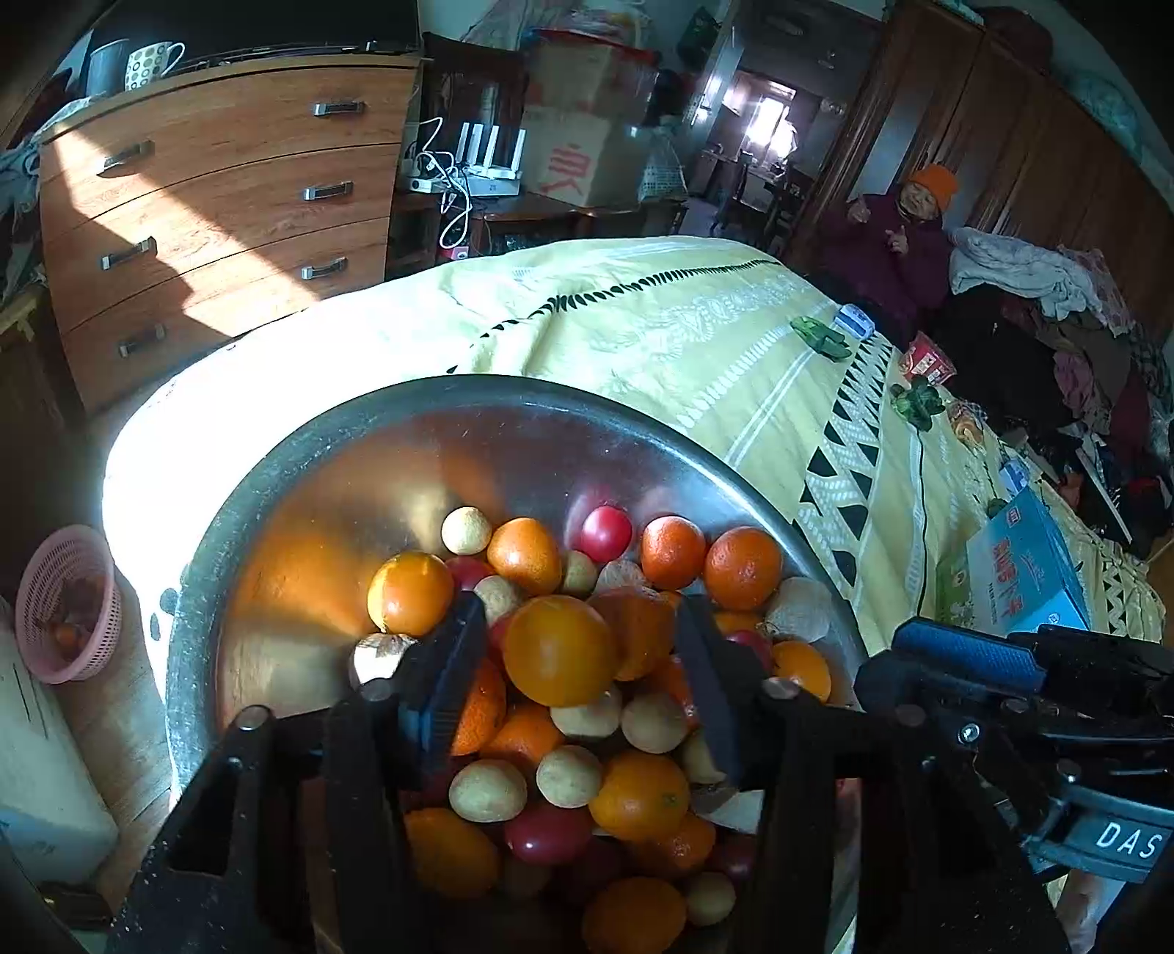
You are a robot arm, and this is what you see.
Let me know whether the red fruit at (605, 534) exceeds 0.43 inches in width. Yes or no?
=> Yes
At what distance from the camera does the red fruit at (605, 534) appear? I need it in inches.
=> Looks like 9.3 inches.
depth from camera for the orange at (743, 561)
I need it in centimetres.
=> Around 20.6 centimetres.
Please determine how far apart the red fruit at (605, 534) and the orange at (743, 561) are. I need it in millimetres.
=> 72 millimetres or so.
